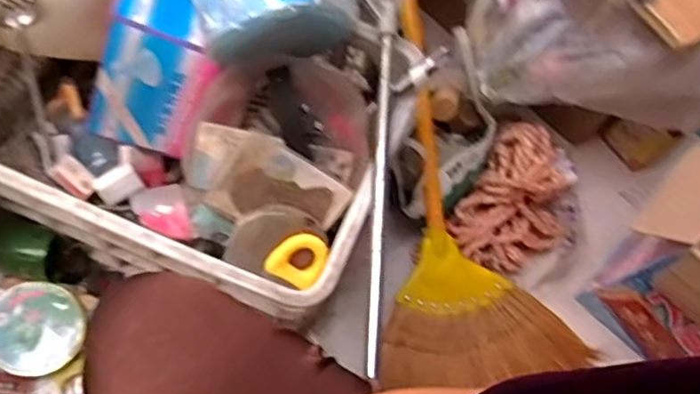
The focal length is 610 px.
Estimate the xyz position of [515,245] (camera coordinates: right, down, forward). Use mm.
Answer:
(245, 77, 959)

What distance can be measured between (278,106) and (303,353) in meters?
0.334

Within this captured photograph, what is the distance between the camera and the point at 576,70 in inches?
35.33

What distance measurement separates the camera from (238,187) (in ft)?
2.329

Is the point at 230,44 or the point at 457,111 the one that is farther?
the point at 457,111

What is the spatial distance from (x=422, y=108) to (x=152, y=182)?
0.398 metres

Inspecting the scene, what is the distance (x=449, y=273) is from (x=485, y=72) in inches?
11.43

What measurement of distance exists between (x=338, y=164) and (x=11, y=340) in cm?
53.1

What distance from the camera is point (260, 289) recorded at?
2.121 feet

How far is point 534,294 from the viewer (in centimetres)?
96.5

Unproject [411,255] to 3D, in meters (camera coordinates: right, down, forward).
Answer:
(0.092, 0.094, 0.961)

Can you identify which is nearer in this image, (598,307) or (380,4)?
(380,4)

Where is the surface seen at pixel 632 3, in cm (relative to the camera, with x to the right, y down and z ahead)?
(33.5, -22.7, 82.9)

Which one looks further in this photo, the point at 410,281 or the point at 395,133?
the point at 410,281

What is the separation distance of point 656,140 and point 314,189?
608 millimetres

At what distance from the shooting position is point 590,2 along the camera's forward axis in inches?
34.82

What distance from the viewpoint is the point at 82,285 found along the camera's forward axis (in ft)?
2.850

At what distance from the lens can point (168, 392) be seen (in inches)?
16.84

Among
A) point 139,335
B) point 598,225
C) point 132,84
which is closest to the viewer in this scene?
point 139,335

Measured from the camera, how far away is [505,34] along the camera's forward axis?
912 mm

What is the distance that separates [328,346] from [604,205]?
1.640ft

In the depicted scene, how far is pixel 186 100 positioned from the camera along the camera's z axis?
0.749m

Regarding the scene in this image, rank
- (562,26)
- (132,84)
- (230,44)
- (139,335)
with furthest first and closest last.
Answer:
(562,26)
(132,84)
(230,44)
(139,335)
